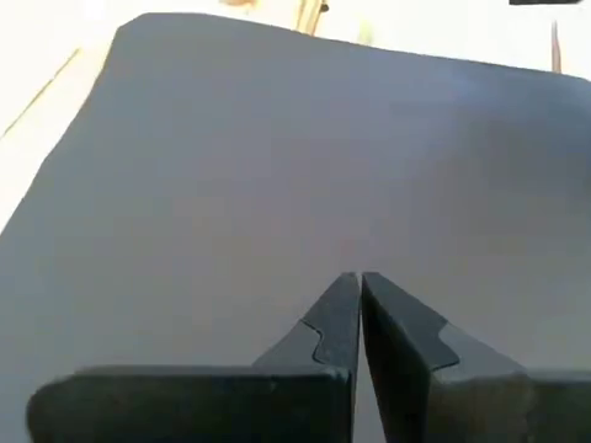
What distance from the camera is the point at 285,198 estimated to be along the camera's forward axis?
0.582 feet

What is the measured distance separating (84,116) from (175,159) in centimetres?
5.4

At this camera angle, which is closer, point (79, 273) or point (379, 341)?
point (379, 341)

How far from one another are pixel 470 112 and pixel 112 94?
187mm

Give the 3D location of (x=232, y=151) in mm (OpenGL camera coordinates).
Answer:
(-30, 33, -192)

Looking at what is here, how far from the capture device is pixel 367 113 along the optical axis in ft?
0.670

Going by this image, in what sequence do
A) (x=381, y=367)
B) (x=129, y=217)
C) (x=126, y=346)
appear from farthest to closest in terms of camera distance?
1. (x=129, y=217)
2. (x=126, y=346)
3. (x=381, y=367)

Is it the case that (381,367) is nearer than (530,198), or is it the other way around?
(381,367)

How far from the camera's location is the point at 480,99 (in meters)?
0.214

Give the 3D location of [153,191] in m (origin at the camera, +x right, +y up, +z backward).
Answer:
(-0.062, 0.013, -0.179)

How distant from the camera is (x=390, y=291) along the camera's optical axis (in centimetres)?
8.8

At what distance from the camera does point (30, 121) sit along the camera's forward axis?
196 millimetres

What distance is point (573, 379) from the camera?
0.033 m

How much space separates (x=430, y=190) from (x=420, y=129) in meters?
0.036

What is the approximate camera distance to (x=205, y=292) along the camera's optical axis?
15.5 cm

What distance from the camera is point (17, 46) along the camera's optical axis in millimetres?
223

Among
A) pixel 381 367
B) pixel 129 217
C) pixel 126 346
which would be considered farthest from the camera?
pixel 129 217

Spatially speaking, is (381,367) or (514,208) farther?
(514,208)

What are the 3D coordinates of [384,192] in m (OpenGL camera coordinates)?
(0.041, 0.013, -0.182)

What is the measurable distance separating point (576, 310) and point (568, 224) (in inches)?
1.65

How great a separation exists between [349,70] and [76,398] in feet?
0.719

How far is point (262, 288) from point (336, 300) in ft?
0.255

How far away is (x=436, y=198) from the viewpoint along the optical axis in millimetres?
183
